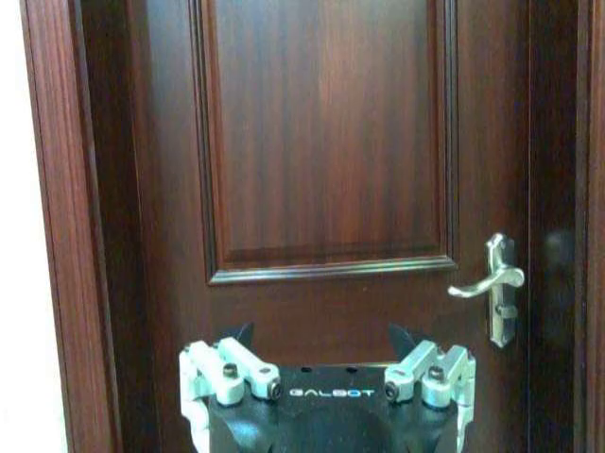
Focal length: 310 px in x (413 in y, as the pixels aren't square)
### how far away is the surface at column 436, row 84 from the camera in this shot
514 millimeters

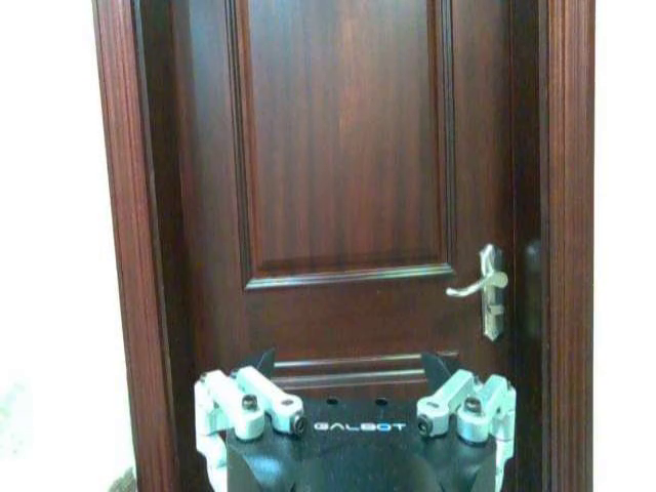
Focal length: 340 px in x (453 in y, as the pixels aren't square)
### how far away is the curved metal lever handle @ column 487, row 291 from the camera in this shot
658 millimeters

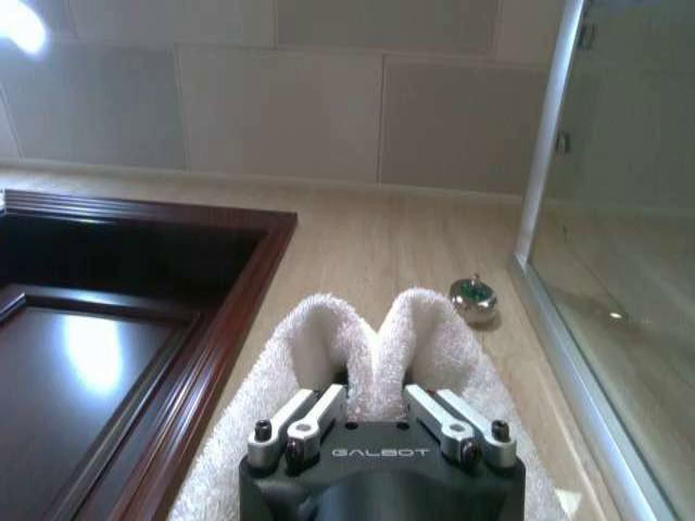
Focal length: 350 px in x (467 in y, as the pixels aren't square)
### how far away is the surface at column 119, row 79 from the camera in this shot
1066 millimeters

